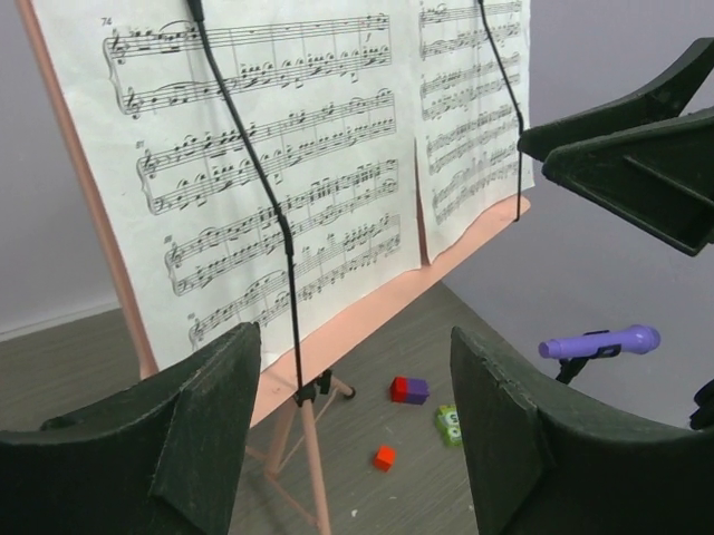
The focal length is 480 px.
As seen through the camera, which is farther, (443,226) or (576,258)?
(576,258)

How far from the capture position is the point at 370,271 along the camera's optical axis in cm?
33.4

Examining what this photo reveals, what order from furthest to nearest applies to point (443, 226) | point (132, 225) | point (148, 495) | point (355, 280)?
point (443, 226) → point (355, 280) → point (132, 225) → point (148, 495)

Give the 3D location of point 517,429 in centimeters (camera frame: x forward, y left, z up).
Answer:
(8.0, -2.7, -2.7)

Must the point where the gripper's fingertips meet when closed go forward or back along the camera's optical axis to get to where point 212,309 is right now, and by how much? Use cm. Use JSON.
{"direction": "forward", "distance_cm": 8.8}

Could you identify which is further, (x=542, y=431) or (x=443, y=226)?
(x=443, y=226)

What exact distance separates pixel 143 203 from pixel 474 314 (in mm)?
973

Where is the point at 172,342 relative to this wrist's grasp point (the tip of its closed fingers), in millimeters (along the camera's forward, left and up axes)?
(72, 84, -16)

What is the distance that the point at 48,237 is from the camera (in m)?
0.729

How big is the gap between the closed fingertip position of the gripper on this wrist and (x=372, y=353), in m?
0.786

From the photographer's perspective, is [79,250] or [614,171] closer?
[614,171]

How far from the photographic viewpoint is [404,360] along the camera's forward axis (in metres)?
0.929

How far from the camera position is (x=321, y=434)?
0.764m

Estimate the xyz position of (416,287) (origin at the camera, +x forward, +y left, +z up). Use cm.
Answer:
(34.8, -4.3, -1.4)

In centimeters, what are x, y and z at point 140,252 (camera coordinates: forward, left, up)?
(19.9, 9.0, 0.6)

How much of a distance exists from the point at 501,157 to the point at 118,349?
66.7cm

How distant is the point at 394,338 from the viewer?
0.967 meters

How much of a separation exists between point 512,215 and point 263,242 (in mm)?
281

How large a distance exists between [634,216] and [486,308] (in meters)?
0.900

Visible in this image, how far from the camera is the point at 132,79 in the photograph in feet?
0.598

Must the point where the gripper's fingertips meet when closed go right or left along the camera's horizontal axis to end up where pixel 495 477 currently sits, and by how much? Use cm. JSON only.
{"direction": "right", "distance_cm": 2.8}

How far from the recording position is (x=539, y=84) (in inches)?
34.40

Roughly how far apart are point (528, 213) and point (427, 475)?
0.537 meters

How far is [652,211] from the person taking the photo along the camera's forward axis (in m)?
0.224

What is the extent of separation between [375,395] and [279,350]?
60.4 centimetres

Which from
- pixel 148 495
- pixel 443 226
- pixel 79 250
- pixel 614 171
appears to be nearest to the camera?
pixel 148 495

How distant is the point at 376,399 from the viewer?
0.842m
